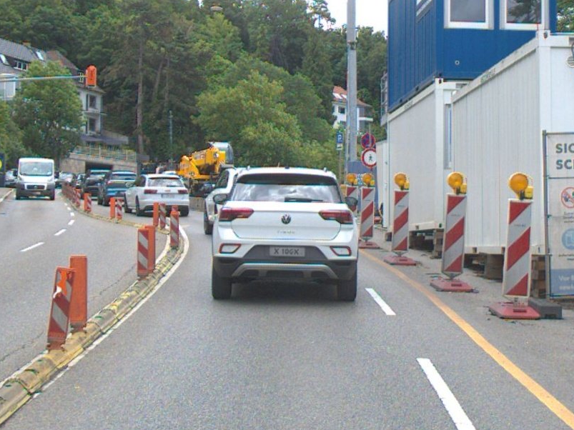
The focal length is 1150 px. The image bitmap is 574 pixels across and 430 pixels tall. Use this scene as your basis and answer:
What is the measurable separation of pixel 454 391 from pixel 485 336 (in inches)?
114

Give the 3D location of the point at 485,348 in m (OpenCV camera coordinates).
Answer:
(1.80, 1.16, 10.46)

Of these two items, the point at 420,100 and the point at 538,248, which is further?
the point at 420,100

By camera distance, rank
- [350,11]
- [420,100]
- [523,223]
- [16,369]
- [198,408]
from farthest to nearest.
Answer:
[350,11] → [420,100] → [523,223] → [16,369] → [198,408]

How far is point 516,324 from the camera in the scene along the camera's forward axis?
12.6 metres

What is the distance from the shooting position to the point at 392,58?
28.3m

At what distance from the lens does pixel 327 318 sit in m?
12.3

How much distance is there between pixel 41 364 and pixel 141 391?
123 centimetres

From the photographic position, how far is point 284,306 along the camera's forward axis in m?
13.4

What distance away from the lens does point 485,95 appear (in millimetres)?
18384

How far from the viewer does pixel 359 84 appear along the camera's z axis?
51.7m

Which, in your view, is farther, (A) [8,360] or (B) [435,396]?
(A) [8,360]

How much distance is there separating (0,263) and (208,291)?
6.33m

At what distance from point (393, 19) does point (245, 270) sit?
52.8ft

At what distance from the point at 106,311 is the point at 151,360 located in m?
2.52

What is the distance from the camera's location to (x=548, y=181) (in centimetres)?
1487

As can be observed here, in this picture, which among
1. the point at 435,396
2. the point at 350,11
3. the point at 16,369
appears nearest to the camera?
the point at 435,396

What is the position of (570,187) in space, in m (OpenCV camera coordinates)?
(3.21, -0.30, 12.94)

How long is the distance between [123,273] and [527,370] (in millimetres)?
9579

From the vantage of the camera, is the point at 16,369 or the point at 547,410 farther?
the point at 16,369

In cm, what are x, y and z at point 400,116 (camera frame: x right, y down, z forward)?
(266, -220, 2686)

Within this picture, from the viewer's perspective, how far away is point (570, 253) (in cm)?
1300

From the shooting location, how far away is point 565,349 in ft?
34.1
